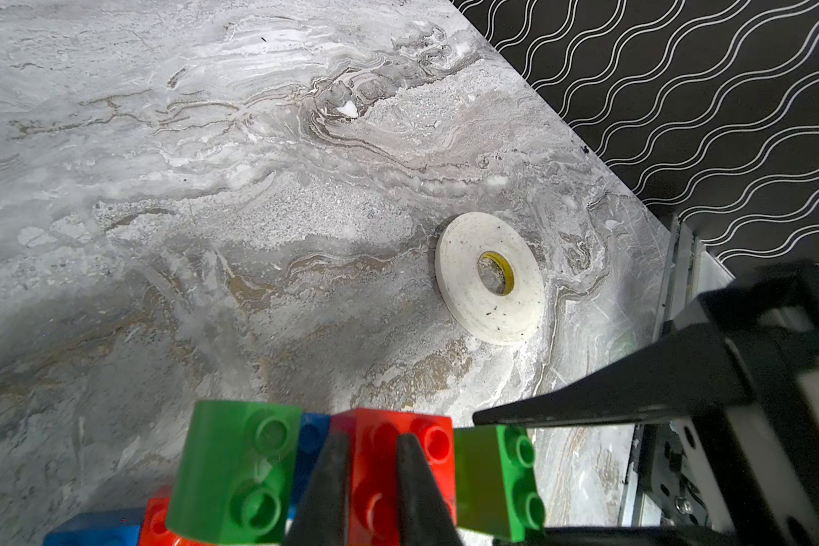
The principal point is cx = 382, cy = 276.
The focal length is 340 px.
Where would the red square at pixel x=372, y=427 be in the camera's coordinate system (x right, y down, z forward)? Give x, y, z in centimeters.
-0.1, 4.3, 9.6
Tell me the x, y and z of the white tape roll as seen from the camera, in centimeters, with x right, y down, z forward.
10.9, 4.5, 29.7
